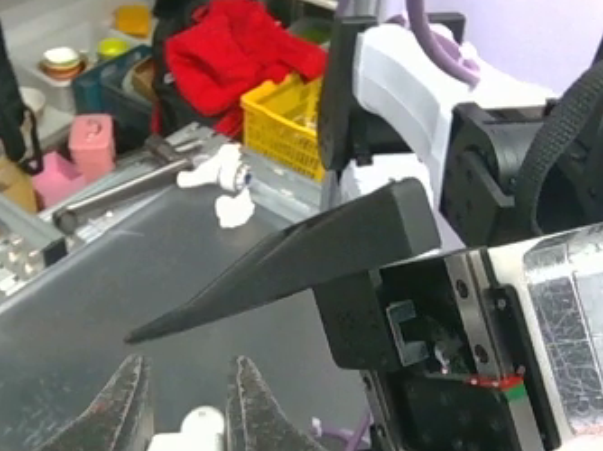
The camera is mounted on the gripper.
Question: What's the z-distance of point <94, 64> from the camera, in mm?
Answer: 2522 mm

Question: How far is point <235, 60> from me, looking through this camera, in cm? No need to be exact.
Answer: 214 cm

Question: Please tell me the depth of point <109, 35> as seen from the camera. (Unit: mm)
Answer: 2801 mm

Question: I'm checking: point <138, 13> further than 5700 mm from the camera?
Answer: nope

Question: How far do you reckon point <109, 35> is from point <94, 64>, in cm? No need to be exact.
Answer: 33 cm

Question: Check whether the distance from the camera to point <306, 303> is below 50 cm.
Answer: nope

